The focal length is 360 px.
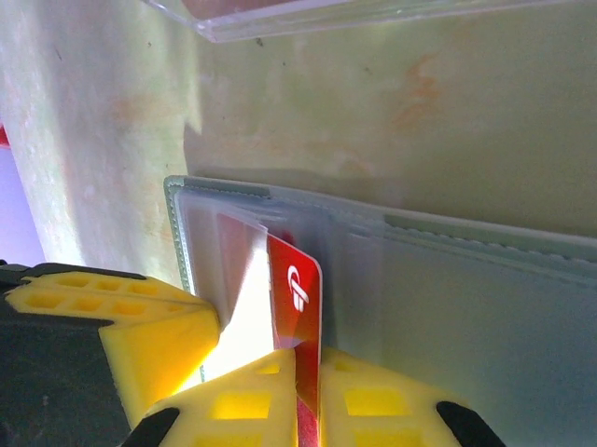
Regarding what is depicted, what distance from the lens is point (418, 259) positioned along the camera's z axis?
8.1 cm

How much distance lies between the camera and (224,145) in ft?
0.40

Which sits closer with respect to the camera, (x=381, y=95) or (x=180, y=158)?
(x=381, y=95)

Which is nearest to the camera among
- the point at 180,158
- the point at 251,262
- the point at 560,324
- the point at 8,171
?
the point at 560,324

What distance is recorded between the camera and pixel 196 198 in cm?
13.8

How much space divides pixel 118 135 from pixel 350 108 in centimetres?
15.0

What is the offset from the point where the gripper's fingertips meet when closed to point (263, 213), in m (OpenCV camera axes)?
(-0.013, -0.040, 0.017)

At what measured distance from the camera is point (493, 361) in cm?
7.4

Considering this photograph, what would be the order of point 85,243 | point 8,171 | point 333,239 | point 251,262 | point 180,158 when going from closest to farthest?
point 333,239 → point 251,262 → point 180,158 → point 85,243 → point 8,171

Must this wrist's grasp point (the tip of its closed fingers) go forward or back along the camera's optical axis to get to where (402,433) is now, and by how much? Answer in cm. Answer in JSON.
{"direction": "back", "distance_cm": 3.5}

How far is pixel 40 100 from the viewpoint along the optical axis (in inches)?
11.07

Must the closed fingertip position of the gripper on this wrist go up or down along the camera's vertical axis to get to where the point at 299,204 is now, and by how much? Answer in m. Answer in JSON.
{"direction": "up", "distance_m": 0.042}

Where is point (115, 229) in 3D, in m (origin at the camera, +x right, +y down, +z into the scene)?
(-0.121, 0.004, 0.235)

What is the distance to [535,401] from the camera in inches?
2.75

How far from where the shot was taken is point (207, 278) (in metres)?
0.15

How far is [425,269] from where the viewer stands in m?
0.08

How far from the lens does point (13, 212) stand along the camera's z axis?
1.722ft

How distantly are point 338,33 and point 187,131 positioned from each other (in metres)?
0.08

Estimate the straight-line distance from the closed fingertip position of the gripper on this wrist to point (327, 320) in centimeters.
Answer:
1.6

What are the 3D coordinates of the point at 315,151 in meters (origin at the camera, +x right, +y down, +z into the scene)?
(0.004, -0.019, 0.095)

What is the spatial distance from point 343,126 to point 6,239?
2.038ft

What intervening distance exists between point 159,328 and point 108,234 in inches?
6.48

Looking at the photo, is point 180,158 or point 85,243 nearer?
point 180,158

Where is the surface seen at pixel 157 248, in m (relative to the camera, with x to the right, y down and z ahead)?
(-0.076, 0.013, 0.191)

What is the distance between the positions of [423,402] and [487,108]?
53mm

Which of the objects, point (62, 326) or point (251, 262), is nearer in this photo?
point (62, 326)

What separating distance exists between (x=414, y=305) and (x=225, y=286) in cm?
7.8
